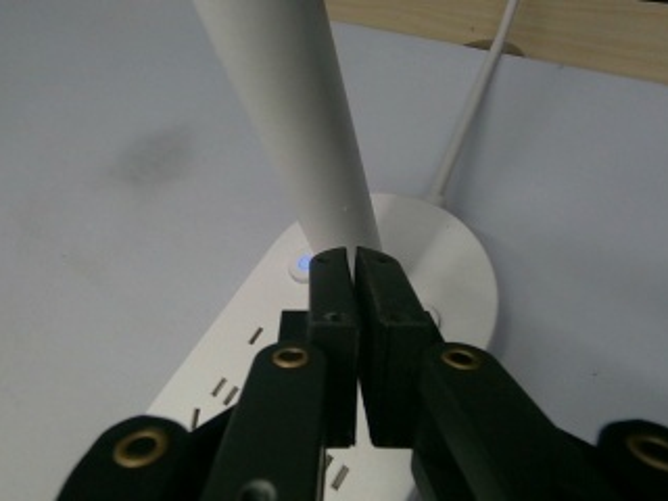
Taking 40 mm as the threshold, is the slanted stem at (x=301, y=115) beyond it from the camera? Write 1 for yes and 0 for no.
1
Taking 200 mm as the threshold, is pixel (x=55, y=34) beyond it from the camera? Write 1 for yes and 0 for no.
1
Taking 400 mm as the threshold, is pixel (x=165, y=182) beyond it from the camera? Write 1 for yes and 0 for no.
0
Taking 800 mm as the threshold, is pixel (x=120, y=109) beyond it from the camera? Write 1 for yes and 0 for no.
0
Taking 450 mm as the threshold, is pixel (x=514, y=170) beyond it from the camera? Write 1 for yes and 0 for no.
0
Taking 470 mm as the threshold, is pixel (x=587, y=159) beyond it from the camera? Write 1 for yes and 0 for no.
0
